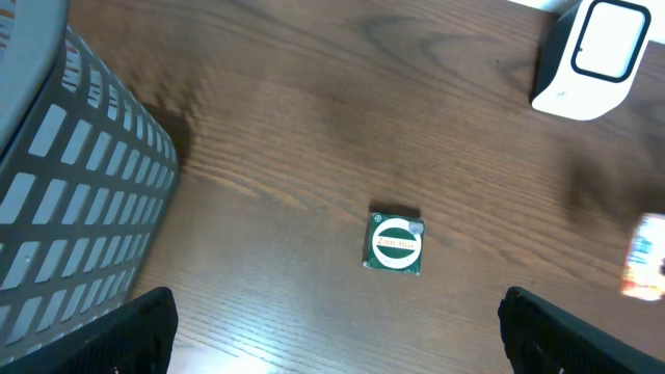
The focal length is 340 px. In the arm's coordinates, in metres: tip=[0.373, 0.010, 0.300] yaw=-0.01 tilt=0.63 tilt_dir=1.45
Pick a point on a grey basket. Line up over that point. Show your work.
Grey basket: at (88, 161)
Spot straight below the gripper: (310, 260)
Gap right in the picture ≈ -0.143 m
Gap up in the picture ≈ 0.067 m
Picture right, in the arm's axes = (cos(yaw), sin(yaw)) = (cos(-0.01), sin(-0.01)) = (1.000, -0.010)
Picture up, in the arm's axes = (-sin(yaw), cos(yaw)) = (0.010, 1.000)
Move = gap right × picture right + gap up × picture up = -0.143 × (1.000, -0.010) + 0.067 × (0.010, 1.000) = (-0.142, 0.068) m
Goal = tip + move = (0.373, 0.010) + (-0.142, 0.068) = (0.231, 0.078) m
Length of the move = √((-0.142)² + 0.068²) = 0.157 m
Already lined up (within 0.02 m)? 0.157 ≥ 0.02, so no
